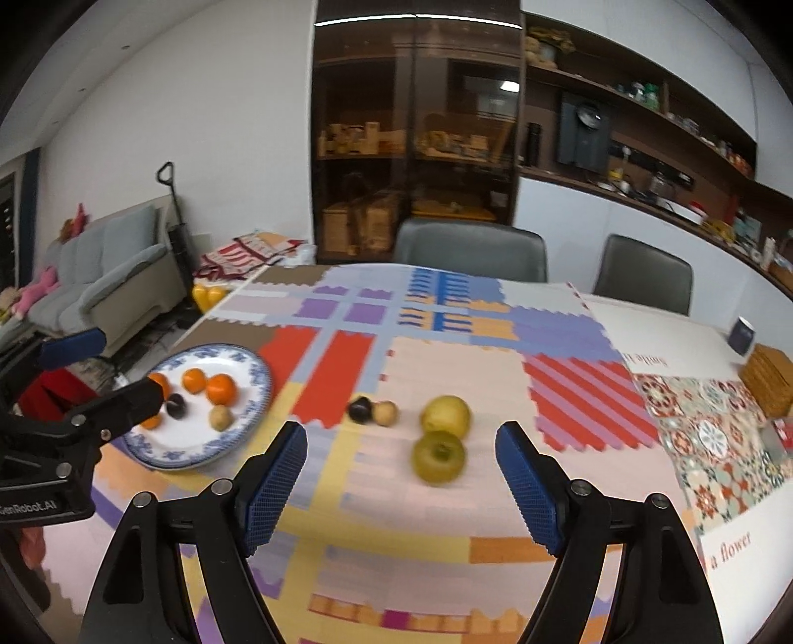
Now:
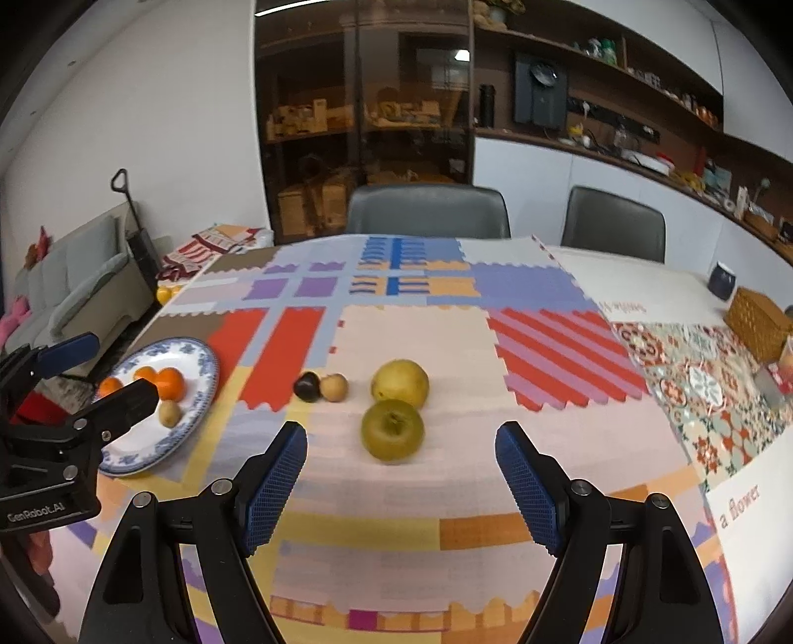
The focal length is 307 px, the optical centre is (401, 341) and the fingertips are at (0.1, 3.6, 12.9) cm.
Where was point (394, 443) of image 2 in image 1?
[441, 469]
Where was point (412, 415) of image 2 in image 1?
[457, 446]
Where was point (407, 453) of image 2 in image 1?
[450, 478]
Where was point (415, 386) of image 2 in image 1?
[461, 420]
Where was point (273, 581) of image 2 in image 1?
[317, 581]
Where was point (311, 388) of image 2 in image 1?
[365, 411]
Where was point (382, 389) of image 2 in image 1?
[432, 420]
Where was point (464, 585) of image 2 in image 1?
[486, 595]
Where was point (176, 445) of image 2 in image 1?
[228, 449]
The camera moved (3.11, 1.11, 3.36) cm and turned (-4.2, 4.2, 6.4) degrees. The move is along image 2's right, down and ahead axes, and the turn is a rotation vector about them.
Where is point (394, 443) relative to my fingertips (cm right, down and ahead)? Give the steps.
Match in image 1: (441, 469)
Lens distortion: too large to triangulate
Depth ≈ 20.6 cm
Right of the camera ≈ -0.5 cm
Down from the camera ≈ 7.1 cm
Offset = (right, down, depth) − fingertips = (-0.5, 7.1, 20.6) − (0.1, 3.6, 12.9) = (-0.6, 3.5, 7.7) cm
Would the fingertips close on that exact spot? no
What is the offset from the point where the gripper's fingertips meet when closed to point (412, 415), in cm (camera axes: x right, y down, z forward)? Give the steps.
Match in image 1: (457, 446)
Lens distortion: too large to triangulate
Depth ≈ 22.0 cm
Right of the camera = (x − centre x) × depth / focal length = (412 − 401) × 22.0 / 307 = 0.8 cm
Down from the camera = (y − centre y) × depth / focal length = (415 − 341) × 22.0 / 307 = 5.3 cm
Offset = (right, down, depth) − fingertips = (0.8, 5.3, 22.0) − (0.1, 3.6, 12.9) = (0.7, 1.7, 9.1) cm
Would the fingertips close on that exact spot? no
